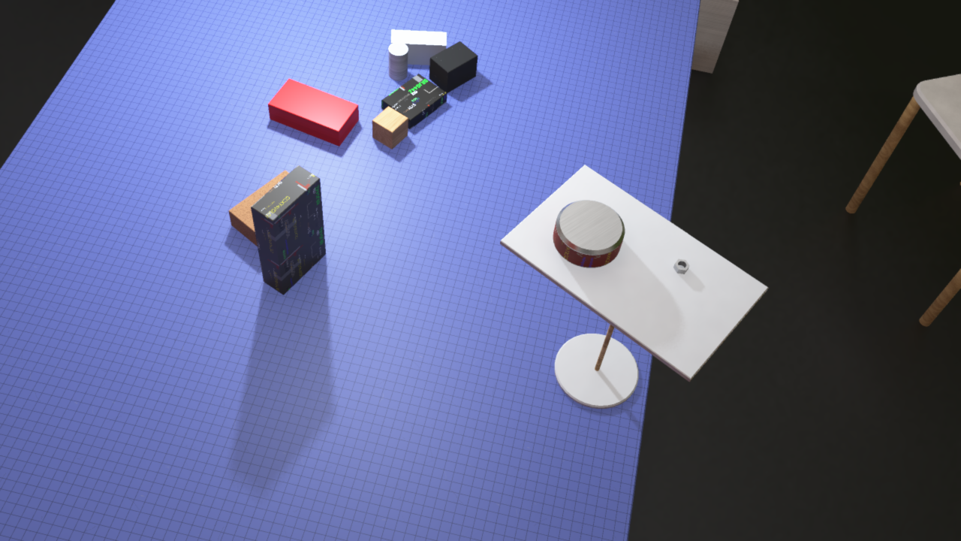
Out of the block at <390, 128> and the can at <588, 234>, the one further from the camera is the block.
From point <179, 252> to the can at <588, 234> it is 0.66 meters.
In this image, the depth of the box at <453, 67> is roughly 1.70 meters.
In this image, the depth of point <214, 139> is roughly 1.63 meters.
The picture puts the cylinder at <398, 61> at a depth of 1.71 meters.
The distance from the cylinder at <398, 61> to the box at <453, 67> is 0.10 meters.
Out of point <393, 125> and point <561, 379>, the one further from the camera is point <393, 125>.
